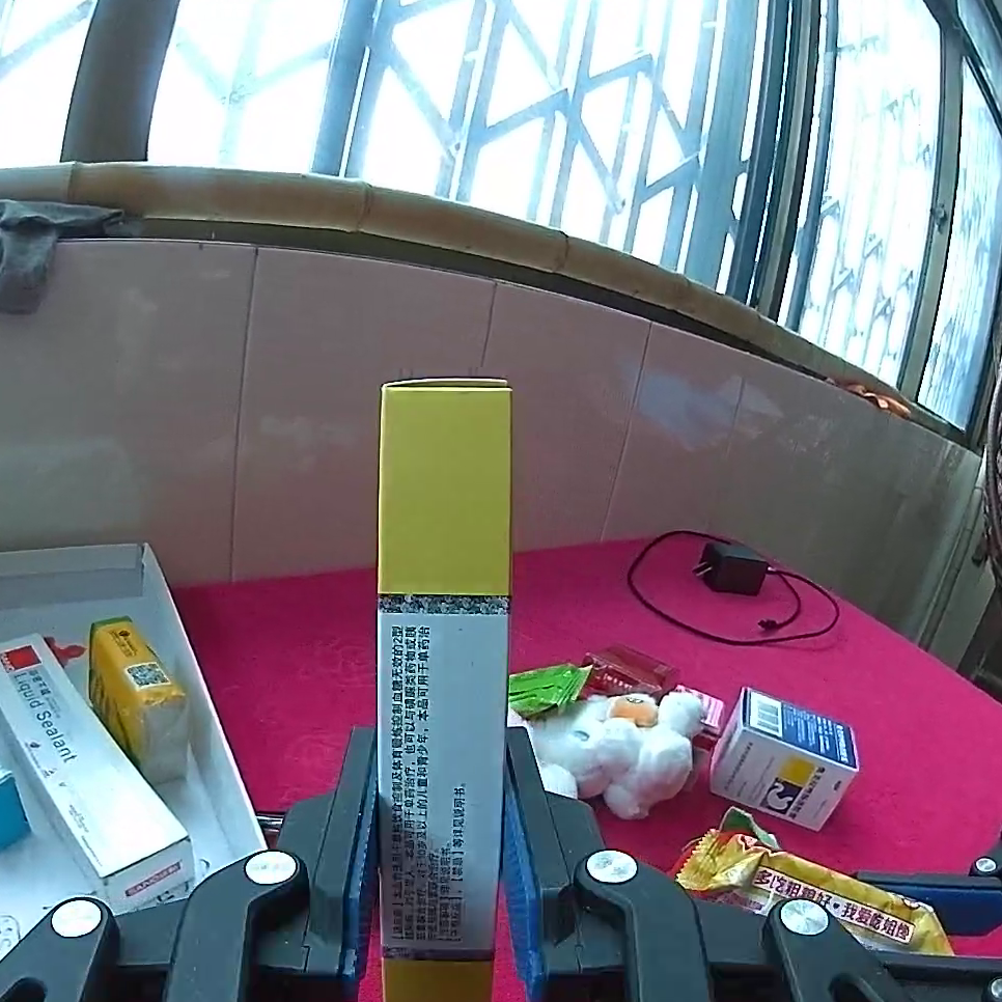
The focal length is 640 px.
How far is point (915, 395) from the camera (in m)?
1.249
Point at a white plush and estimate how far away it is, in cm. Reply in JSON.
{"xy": [623, 750], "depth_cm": 29.6}
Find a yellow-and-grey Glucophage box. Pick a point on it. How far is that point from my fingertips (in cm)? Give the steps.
Where the fingertips would meet: at (431, 764), depth ≈ 13.1 cm
Yellow-and-grey Glucophage box: at (444, 432), depth ≈ 9.7 cm
Ahead = object depth - fingertip depth = 9.7 - 13.1 = -3.4 cm
Right of the fingertips ≈ 0.2 cm
Down from the fingertips ≈ -6.0 cm
Straight-line distance = sqrt(ahead^2 + right^2 + down^2) = sqrt((-3.4)^2 + 0.2^2 + (-6.0)^2) = 6.9 cm
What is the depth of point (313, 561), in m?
0.509
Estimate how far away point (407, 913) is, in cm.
10.2
